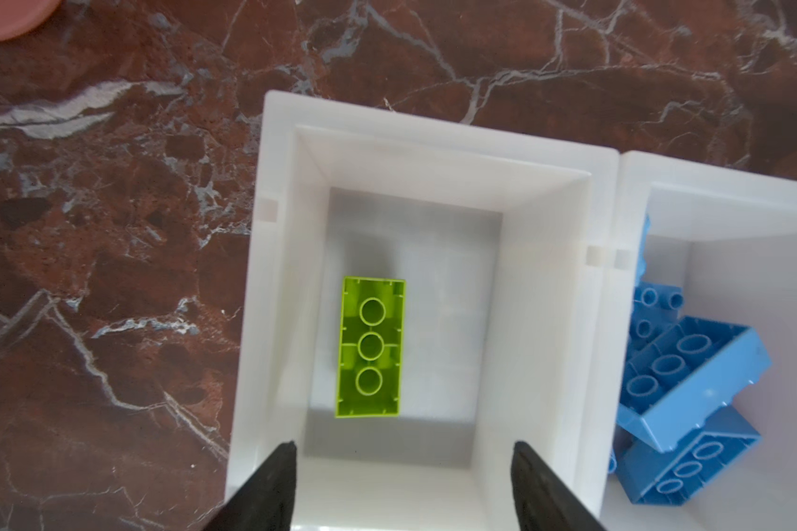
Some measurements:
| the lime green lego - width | 31 millimetres |
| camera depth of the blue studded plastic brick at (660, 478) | 170 millimetres |
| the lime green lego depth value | 156 millimetres |
